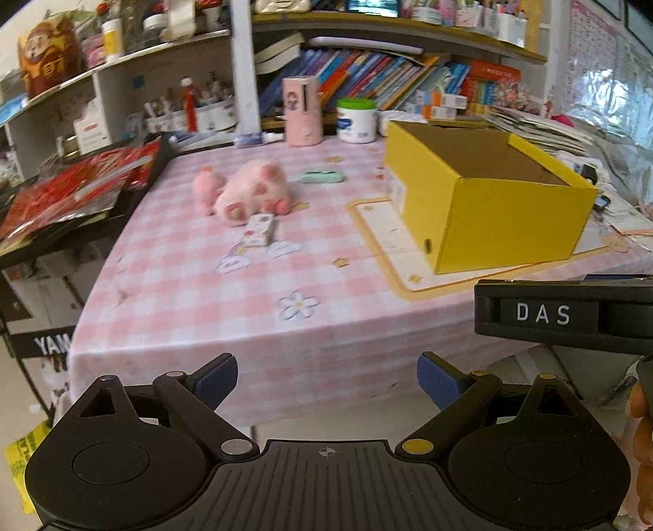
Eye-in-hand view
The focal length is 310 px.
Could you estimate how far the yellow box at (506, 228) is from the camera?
approx. 0.304 m

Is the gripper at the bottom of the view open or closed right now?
Open

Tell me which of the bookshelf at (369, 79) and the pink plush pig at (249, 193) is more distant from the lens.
the bookshelf

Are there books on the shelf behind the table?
Yes, a row of books is leaning on the shelf behind the table.

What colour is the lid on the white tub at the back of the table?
Green

